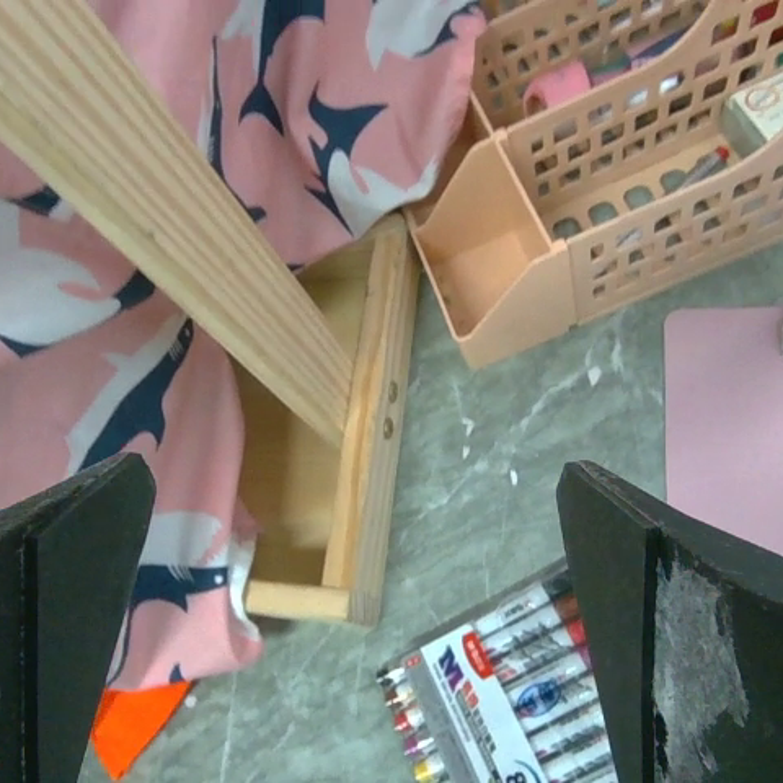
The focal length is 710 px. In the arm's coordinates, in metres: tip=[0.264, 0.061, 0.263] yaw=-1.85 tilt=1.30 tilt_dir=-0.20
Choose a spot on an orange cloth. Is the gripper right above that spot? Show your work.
Orange cloth: at (131, 718)
Going straight down, the gripper lands at: (518, 609)
Gap right in the image ~ -0.225 m
Gap up in the image ~ -0.052 m
Image right, in the arm's axes = (cos(yaw), sin(yaw)) = (cos(-1.85), sin(-1.85)) = (-0.276, -0.961)
Image up, in the arm's axes = (-sin(yaw), cos(yaw)) = (0.961, -0.276)
Move = gap right * image right + gap up * image up = -0.225 * (-0.276, -0.961) + (-0.052) * (0.961, -0.276) = (0.012, 0.231) m
Goal = tip + move = (0.264, 0.061) + (0.012, 0.231) = (0.276, 0.292) m
Distance to move = sqrt(0.012**2 + 0.231**2) = 0.231 m
Lined up (within 0.02 m)? 0.231 >= 0.02, so no
